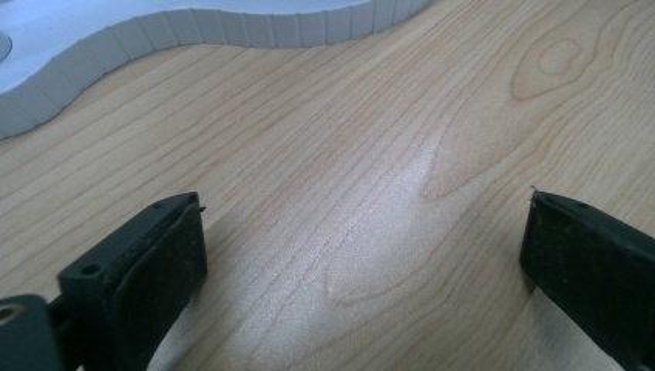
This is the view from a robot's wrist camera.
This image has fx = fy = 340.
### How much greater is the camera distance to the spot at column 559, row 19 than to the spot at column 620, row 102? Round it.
2 cm.

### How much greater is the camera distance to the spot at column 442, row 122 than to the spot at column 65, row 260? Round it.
2 cm.

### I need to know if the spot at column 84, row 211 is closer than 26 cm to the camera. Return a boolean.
True

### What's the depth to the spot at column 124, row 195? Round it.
11 cm.

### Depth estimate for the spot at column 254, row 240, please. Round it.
10 cm.

